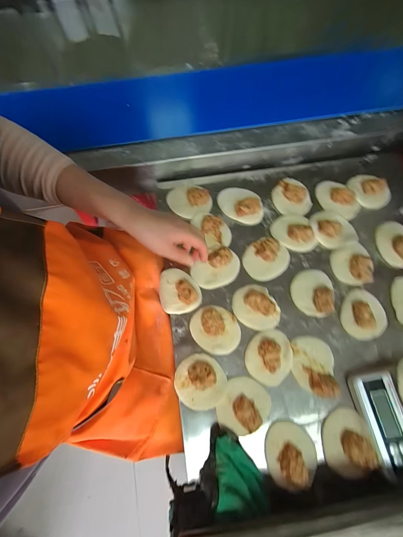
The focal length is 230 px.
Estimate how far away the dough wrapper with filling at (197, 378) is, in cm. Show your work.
Edge pixels: (200, 353), (200, 411)
Real size ≈ 10.2 cm
Apparent size = 411 - 353 = 58 px
Distance = focal length · real size / apparent size = 230 · 10.2 / 58 = 40.4 cm
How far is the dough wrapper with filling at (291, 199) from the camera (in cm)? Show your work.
Edge pixels: (271, 197), (310, 198)
Real size ≈ 8.8 cm
Apparent size = √((310 - 271)² + (198 - 197)²) = 39 px
Distance = focal length · real size / apparent size = 230 · 8.8 / 39 = 51.9 cm
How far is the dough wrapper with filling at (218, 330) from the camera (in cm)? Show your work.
Edge pixels: (189, 330), (240, 330)
Real size ≈ 9.5 cm
Apparent size = 240 - 189 = 51 px
Distance = focal length · real size / apparent size = 230 · 9.5 / 51 = 42.8 cm
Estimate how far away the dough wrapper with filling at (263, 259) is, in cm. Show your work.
Edge pixels: (241, 258), (290, 258)
Real size ≈ 9.9 cm
Apparent size = 290 - 241 = 49 px
Distance = focal length · real size / apparent size = 230 · 9.9 / 49 = 46.5 cm
